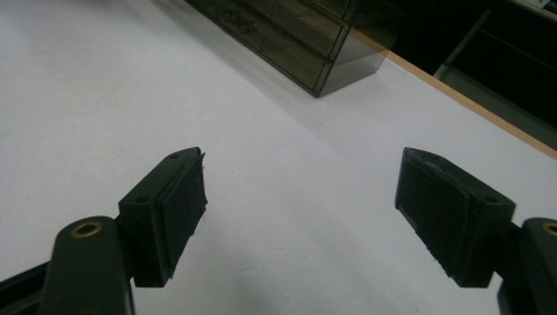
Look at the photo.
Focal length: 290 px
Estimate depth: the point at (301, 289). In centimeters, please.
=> ~14.2 centimeters.
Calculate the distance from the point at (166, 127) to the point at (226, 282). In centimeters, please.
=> ~10.8 centimeters.
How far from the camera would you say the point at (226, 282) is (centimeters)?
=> ~13.3 centimeters.
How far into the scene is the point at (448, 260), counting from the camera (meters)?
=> ~0.076 meters.
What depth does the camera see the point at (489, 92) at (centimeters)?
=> ~139.7 centimeters.
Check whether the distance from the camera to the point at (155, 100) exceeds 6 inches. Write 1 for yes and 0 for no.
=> 1
